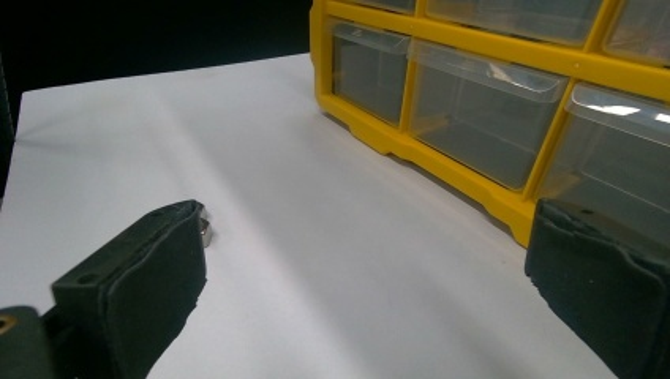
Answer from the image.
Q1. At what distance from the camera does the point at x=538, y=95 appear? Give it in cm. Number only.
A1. 19.3

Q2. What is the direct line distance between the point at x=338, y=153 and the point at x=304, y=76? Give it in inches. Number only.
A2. 9.5

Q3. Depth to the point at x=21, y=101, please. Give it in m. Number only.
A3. 0.430

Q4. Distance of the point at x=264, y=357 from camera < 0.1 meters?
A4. no

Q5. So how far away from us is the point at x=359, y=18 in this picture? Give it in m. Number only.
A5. 0.306

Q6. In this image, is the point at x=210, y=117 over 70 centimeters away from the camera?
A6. no

